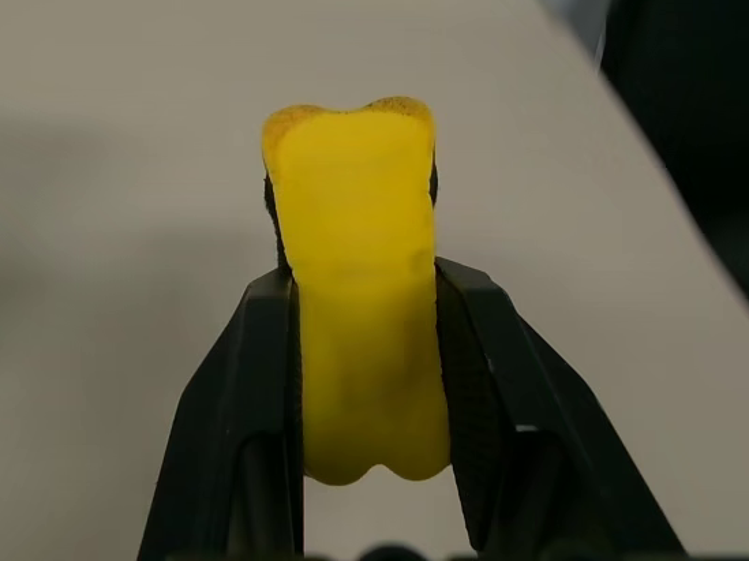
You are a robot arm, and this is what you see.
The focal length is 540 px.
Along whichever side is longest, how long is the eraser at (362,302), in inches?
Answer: 2.4 inches
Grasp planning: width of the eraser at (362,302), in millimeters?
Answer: 22 millimeters
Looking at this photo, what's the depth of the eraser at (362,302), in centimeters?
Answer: 8.6 centimeters
